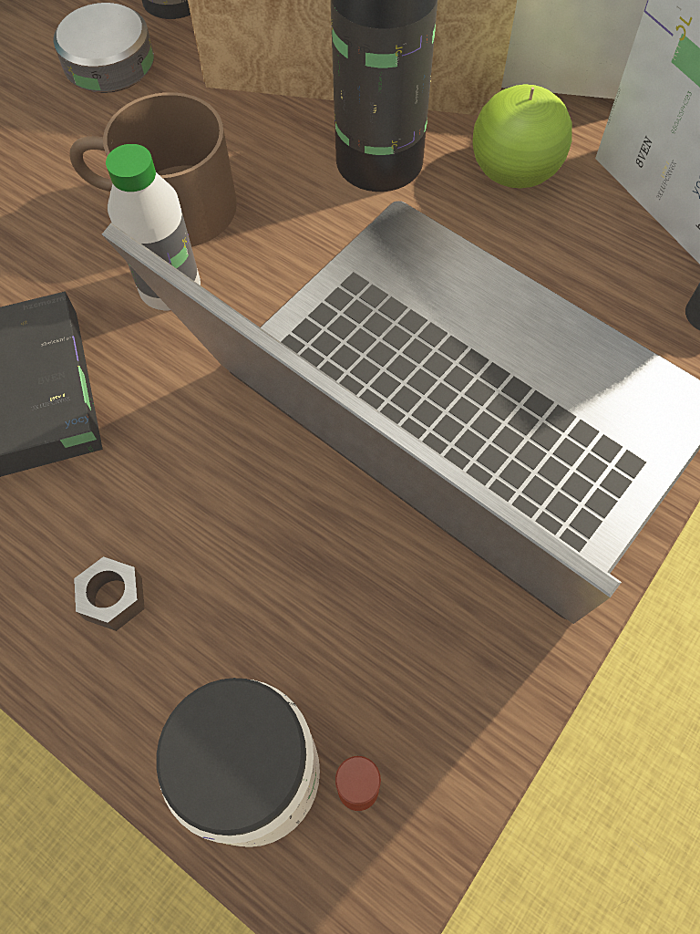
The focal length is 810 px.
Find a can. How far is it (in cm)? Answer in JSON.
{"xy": [104, 47], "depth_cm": 72.5}
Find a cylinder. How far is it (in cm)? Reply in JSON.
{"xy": [357, 783], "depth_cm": 43.3}
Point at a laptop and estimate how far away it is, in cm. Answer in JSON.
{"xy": [466, 396], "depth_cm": 58.8}
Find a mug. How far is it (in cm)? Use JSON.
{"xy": [174, 150], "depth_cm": 68.7}
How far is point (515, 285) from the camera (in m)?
0.632
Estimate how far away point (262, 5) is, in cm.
67.0
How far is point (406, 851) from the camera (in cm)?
46.8
